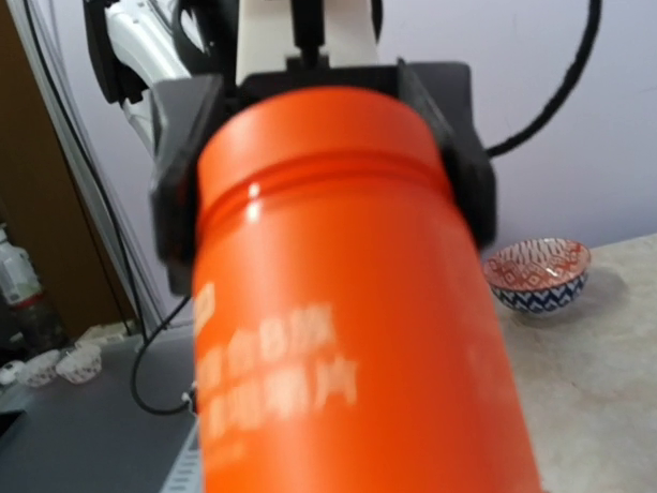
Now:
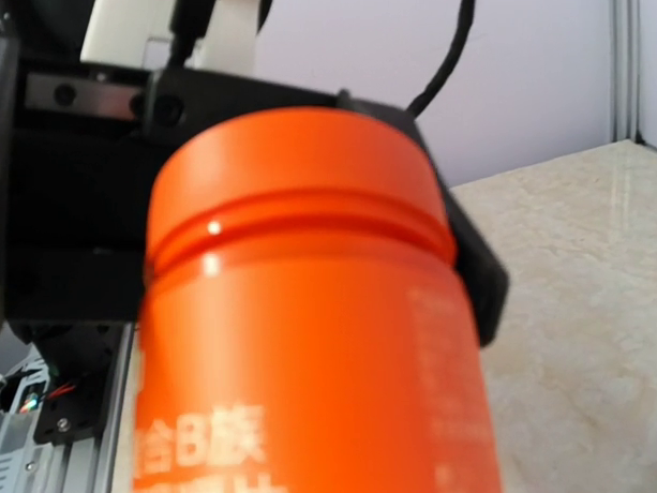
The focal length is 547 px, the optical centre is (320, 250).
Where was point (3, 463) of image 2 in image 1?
[191, 458]
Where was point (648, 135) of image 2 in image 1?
out of view
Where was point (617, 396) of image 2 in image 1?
out of view
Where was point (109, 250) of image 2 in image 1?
hidden
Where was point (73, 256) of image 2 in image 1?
hidden
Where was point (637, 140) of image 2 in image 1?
out of view
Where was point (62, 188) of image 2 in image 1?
hidden
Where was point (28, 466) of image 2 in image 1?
hidden
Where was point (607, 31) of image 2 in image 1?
out of view
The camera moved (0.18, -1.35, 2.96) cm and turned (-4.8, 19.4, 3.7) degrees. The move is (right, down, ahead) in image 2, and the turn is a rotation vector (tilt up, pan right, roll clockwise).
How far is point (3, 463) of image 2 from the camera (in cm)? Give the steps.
Match in image 1: (191, 458)
Lens distortion: too large to triangulate
Depth ≈ 43.5 cm
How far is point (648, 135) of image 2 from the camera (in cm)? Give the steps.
Match in image 1: out of view, so can't triangulate
Depth ≈ 73.8 cm
